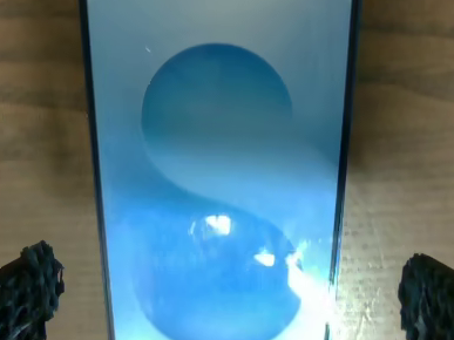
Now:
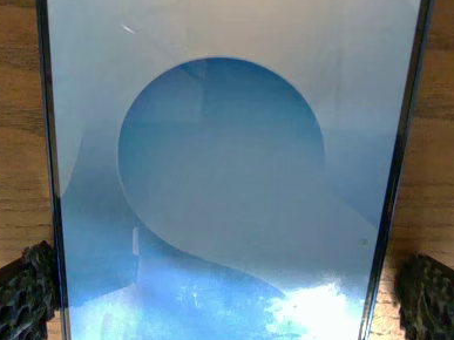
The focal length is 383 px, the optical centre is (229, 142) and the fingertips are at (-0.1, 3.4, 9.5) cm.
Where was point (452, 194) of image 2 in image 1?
[395, 141]
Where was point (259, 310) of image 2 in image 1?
[255, 234]
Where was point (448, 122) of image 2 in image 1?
[387, 86]
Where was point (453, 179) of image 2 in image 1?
[394, 130]
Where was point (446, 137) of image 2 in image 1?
[386, 98]
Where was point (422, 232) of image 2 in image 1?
[376, 173]
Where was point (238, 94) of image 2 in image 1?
[228, 71]
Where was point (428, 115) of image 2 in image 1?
[372, 81]
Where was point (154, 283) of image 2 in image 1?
[172, 220]
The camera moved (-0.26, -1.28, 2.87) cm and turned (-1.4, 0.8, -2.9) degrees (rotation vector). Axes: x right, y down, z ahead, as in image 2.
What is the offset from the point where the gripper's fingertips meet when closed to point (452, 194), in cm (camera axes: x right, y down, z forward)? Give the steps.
Same point in image 1: (395, 141)
Lens distortion: small
Corrected for the turn = (395, 141) rotated by (1.4, -0.8, 2.9) degrees = (389, 140)
Disparity in x = 389 - 452 = -63 px
Pixels from centre = 389 - 229 = 160 px
Depth = (focal length * move right - pixels from centre * move ahead) / disparity = (383 * (-0.26) - 160 * 2.87) / (-63) = (-99.58 - 459.2) / (-63) = -558.78 / (-63) = 8.9 cm
Right of the camera = (x - centre x) * depth / focal length = (452 - 229) * 8.9 / 383 = 5.2 cm
Down from the camera = (y - centre y) * depth / focal length = (194 - 142) * 8.9 / 383 = 1.2 cm
Offset = (right, down, depth) - fingertips = (5.2, 1.2, 8.9) - (-0.1, 3.4, 9.5) = (5.3, -2.2, -0.6) cm
Between the fingers? no
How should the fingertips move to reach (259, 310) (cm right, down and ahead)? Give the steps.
Same point in image 1: (255, 234)
Lens distortion: small
Corrected for the turn = (255, 234) rotated by (1.4, -0.8, 2.9) degrees = (245, 225)
Disparity in y = 225 - 310 = -85 px
Pixels from centre = 225 - 142 = 83 px
Depth = (focal length * move down - pixels from centre * move ahead) / disparity = (383 * (-1.28) - 83 * 2.87) / (-85) = (-490.24 - 238.21) / (-85) = -728.45 / (-85) = 8.6 cm
Right of the camera = (x - centre x) * depth / focal length = (259 - 229) * 8.6 / 383 = 0.7 cm
Down from the camera = (y - centre y) * depth / focal length = (310 - 142) * 8.6 / 383 = 3.8 cm
Offset = (right, down, depth) - fingertips = (0.7, 3.8, 8.6) - (-0.1, 3.4, 9.5) = (0.8, 0.4, -0.9) cm
Between the fingers? yes
